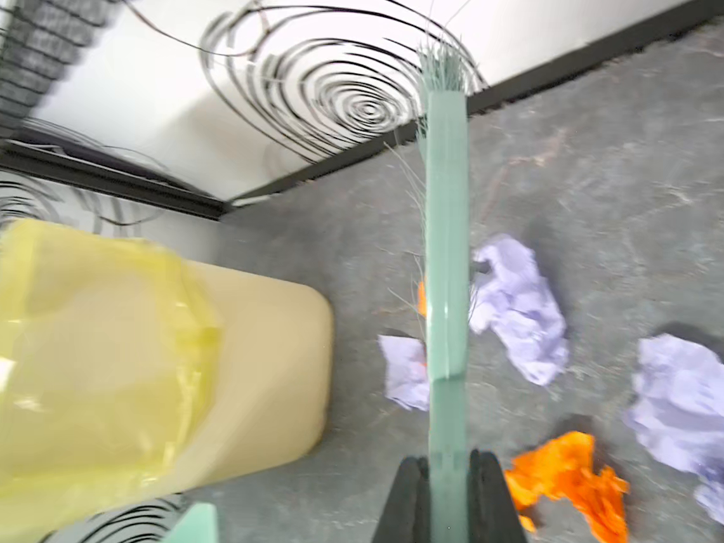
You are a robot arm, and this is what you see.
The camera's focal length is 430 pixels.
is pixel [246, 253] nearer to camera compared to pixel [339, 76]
No.
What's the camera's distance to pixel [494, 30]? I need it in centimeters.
35.0
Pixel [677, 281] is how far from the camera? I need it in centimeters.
24.9
